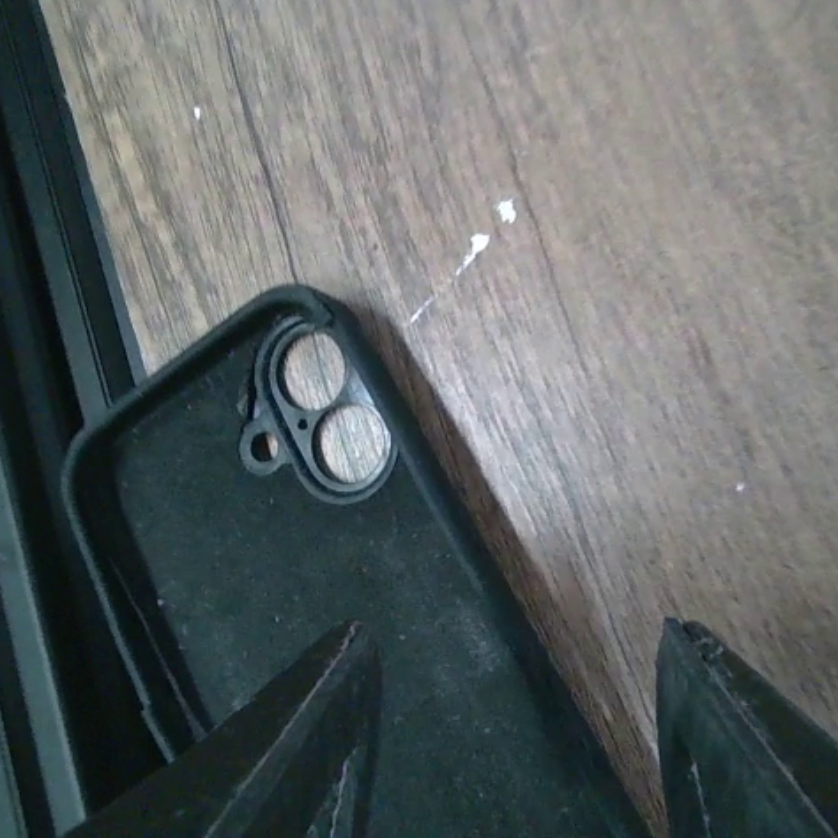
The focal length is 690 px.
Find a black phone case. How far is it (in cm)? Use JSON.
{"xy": [230, 556], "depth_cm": 14.3}
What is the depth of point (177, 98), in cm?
16.2
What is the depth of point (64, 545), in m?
0.17
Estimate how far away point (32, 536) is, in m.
0.16
